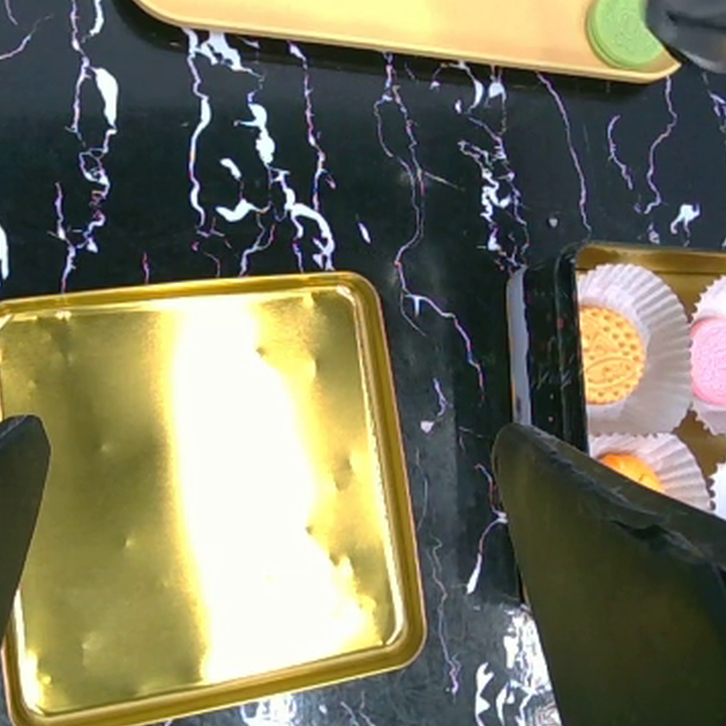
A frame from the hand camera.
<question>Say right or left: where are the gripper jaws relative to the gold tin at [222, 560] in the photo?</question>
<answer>right</answer>
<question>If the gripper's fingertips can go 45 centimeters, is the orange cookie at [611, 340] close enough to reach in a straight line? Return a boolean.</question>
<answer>true</answer>
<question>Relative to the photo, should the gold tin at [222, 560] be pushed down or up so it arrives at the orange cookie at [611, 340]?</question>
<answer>up</answer>
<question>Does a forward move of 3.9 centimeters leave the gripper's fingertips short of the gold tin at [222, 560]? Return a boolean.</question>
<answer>true</answer>
